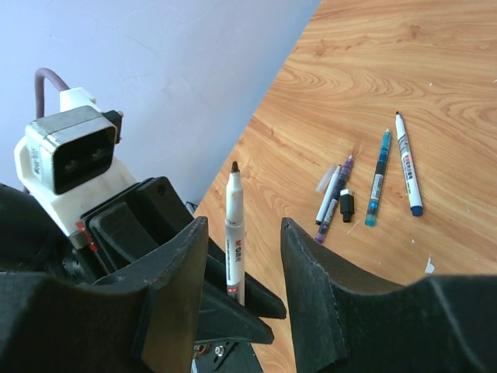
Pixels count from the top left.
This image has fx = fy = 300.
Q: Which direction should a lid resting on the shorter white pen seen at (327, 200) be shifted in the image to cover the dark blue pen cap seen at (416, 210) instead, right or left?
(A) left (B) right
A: (B) right
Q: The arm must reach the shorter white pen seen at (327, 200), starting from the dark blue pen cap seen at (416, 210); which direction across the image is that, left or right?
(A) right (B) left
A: (B) left
